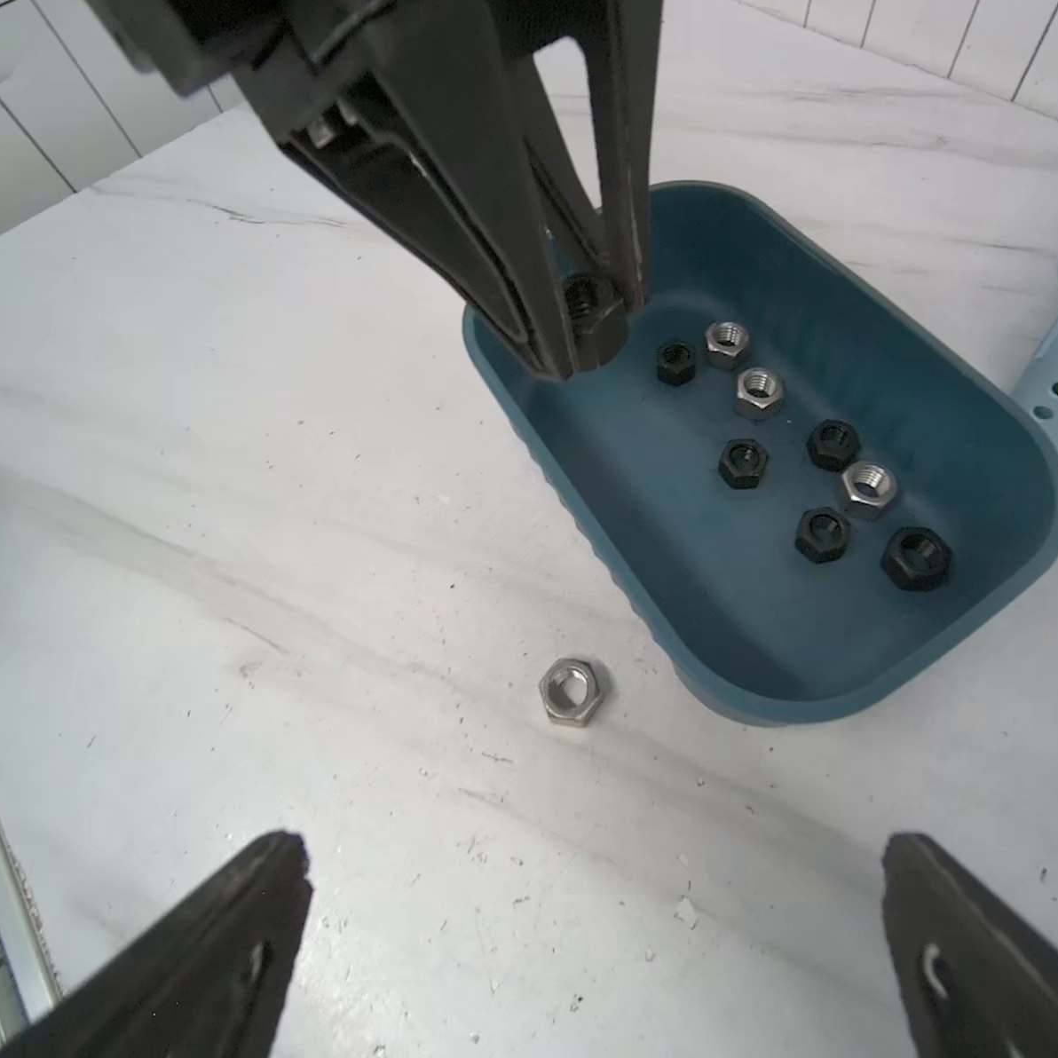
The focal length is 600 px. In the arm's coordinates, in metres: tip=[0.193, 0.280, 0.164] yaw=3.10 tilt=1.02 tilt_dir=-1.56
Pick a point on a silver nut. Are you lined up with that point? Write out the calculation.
Silver nut: pixel (573, 690)
Spot straight below the gripper: (625, 900)
Gap right in the image ≈ -0.022 m
Gap up in the image ≈ 0.073 m
Image right, in the arm's axes = (cos(yaw), sin(yaw)) = (cos(3.10), sin(3.10)) = (-0.999, 0.042)
Image up, in the arm's axes = (-sin(yaw), cos(yaw)) = (-0.042, -0.999)
Move = gap right × image right + gap up × image up = -0.022 × (-0.999, 0.042) + 0.073 × (-0.042, -0.999) = (0.019, -0.074) m
New position = tip + move = (0.193, 0.280) + (0.019, -0.074) = (0.212, 0.206) m
Length of the move = √(0.019² + (-0.074)²) = 0.076 m
Lined up (within 0.02 m)? 0.076 ≥ 0.02, so no
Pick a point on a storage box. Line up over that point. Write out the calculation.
Storage box: pixel (1050, 509)
Spot straight below the gripper: (625, 900)
Gap right in the image ≈ 0.153 m
Gap up in the image ≈ 0.112 m
Image right, in the arm's axes = (cos(yaw), sin(yaw)) = (cos(3.10), sin(3.10)) = (-0.999, 0.042)
Image up, in the arm's axes = (-sin(yaw), cos(yaw)) = (-0.042, -0.999)
Move = gap right × image right + gap up × image up = 0.153 × (-0.999, 0.042) + 0.112 × (-0.042, -0.999) = (-0.158, -0.105) m
New position = tip + move = (0.193, 0.280) + (-0.158, -0.105) = (0.035, 0.175) m
Length of the move = √((-0.158)² + (-0.105)²) = 0.190 m
Already lined up (within 0.02 m)? 0.190 ≥ 0.02, so no
